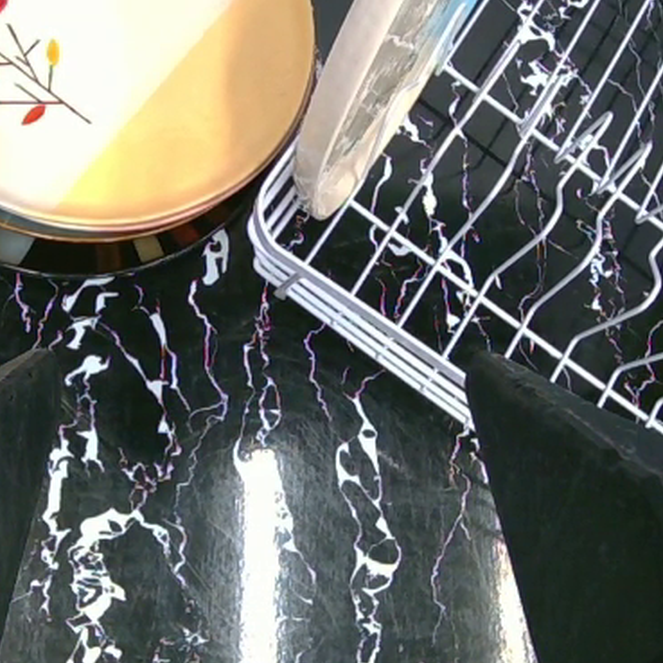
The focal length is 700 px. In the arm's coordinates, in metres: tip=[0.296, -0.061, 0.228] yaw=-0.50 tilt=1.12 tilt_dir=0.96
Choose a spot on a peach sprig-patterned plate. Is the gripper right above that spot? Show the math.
Peach sprig-patterned plate: at (85, 31)
Where the gripper would land: (174, 417)
Gap right in the picture ≈ -0.056 m
Gap up in the picture ≈ 0.175 m
Picture right, in the arm's axes = (cos(yaw), sin(yaw)) = (cos(-0.50), sin(-0.50)) = (0.878, -0.479)
Picture up, in the arm's axes = (-sin(yaw), cos(yaw)) = (0.479, 0.878)
Move = gap right × picture right + gap up × picture up = -0.056 × (0.878, -0.479) + 0.175 × (0.479, 0.878) = (0.035, 0.180) m
New position = tip + move = (0.296, -0.061) + (0.035, 0.180) = (0.331, 0.119) m
Length of the move = √(0.035² + 0.180²) = 0.183 m
Lined up (within 0.02 m)? 0.183 ≥ 0.02, so no
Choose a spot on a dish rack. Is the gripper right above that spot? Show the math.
Dish rack: at (604, 205)
Where the gripper would land: (174, 417)
Gap right in the picture ≈ 0.264 m
Gap up in the picture ≈ 0.136 m
Picture right, in the arm's axes = (cos(yaw), sin(yaw)) = (cos(-0.50), sin(-0.50)) = (0.878, -0.479)
Picture up, in the arm's axes = (-sin(yaw), cos(yaw)) = (0.479, 0.878)
Move = gap right × picture right + gap up × picture up = 0.264 × (0.878, -0.479) + 0.136 × (0.479, 0.878) = (0.297, -0.007) m
New position = tip + move = (0.296, -0.061) + (0.297, -0.007) = (0.593, -0.068) m
Length of the move = √(0.297² + (-0.007)²) = 0.297 m
Lined up (within 0.02 m)? 0.297 ≥ 0.02, so no
